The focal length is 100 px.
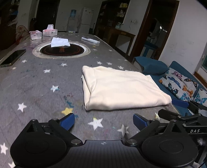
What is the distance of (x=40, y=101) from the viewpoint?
170mm

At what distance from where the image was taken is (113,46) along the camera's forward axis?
3040 millimetres

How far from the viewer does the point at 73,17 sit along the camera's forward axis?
3280 mm

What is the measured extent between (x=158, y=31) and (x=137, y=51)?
68.88 inches

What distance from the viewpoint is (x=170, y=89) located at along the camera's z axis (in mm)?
1067

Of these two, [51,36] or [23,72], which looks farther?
[51,36]

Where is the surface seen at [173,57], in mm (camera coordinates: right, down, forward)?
(1280, -615, 1372)

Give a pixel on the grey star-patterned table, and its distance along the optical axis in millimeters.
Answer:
(45, 90), 197 millimeters

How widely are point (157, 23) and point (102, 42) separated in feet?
11.063

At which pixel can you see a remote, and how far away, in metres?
(90, 40), 0.630 metres

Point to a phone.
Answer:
[13,57]

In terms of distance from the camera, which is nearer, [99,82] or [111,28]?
[99,82]

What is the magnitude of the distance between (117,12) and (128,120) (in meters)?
3.829

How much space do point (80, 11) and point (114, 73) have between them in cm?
475.8

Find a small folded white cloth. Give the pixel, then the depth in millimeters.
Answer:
[59, 42], 493 millimeters

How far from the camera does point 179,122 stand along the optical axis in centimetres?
7.3

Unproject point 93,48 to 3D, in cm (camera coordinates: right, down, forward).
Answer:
(-5.9, -25.1, 52.6)

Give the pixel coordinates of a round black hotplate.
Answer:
(62, 49)

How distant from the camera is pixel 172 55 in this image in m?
1.378

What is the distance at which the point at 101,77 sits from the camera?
25.7 cm

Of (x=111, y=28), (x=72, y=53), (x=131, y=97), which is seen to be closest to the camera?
(x=131, y=97)

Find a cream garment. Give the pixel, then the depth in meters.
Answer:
(123, 89), 0.238 meters

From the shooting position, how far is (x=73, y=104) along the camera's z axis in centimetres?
19.1
